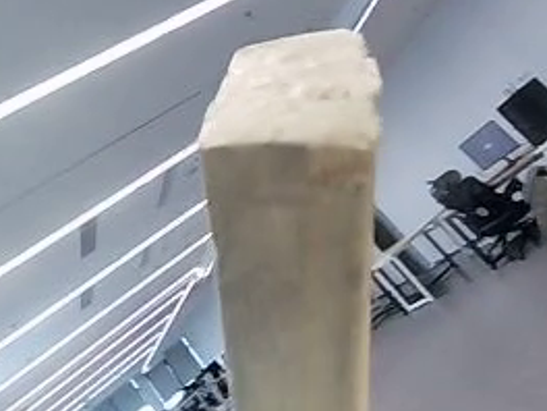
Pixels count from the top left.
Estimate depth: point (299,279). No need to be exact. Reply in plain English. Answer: That's 0.08 m.
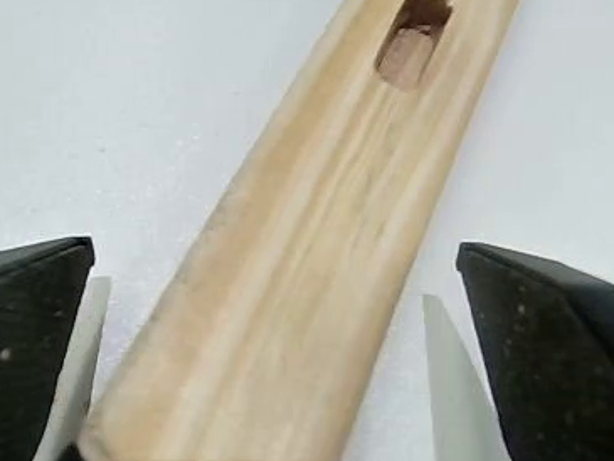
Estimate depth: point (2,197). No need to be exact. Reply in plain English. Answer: That's 0.11 m.
